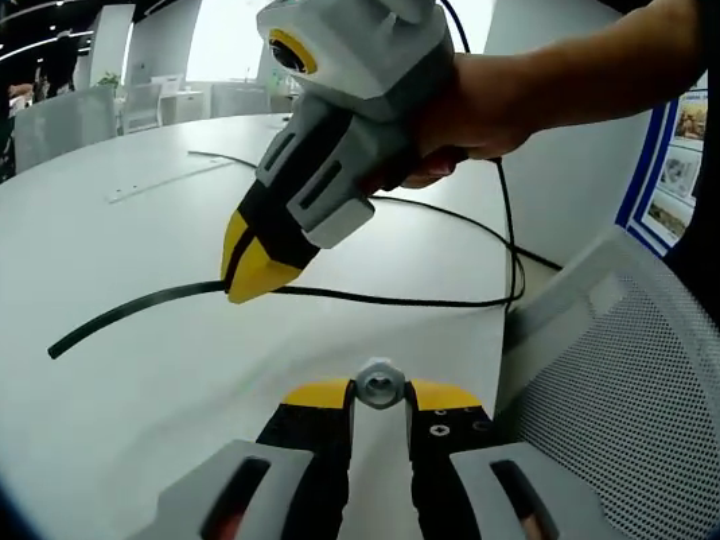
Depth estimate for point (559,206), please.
It's about 192.9 cm away.
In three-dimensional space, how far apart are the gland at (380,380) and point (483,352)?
The distance is about 17.5 cm.
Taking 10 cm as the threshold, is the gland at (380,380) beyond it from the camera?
Yes.
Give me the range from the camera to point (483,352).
Around 25.5 cm.
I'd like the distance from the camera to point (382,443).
Its depth is about 16.9 cm.
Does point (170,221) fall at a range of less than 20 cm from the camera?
No.
